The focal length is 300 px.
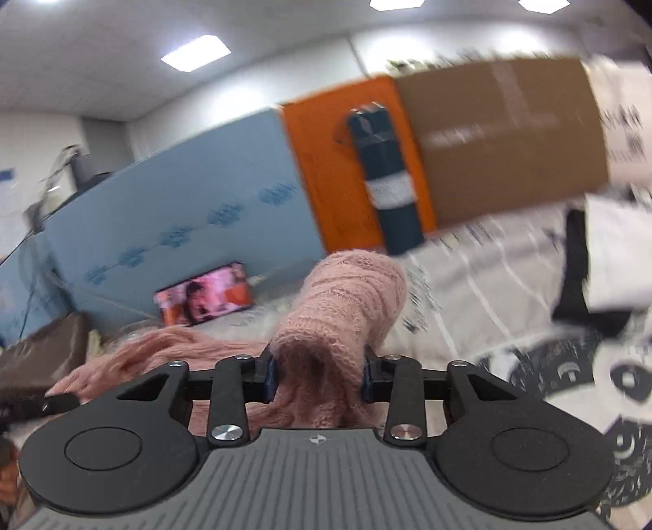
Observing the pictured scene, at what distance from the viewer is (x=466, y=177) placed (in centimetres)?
46.1

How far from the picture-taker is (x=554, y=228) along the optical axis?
29.1cm

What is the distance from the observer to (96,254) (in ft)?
1.395

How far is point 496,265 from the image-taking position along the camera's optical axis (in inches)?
11.14

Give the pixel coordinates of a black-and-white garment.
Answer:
[591,367]

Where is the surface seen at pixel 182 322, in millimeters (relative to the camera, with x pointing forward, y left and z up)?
(435, 209, -80)

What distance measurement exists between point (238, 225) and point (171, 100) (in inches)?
168.50

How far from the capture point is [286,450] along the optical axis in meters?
0.052

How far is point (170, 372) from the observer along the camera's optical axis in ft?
0.260

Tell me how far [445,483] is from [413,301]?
245mm

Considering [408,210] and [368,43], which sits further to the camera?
[368,43]

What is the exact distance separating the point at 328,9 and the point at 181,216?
3.398 meters

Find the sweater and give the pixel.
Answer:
(346, 293)

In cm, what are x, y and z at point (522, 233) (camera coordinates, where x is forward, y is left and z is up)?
(29.8, -24.2, 4.4)

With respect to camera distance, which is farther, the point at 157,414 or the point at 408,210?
the point at 408,210

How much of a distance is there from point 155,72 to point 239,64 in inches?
47.01

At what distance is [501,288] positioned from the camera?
0.821ft

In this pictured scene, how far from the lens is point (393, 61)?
3138 millimetres
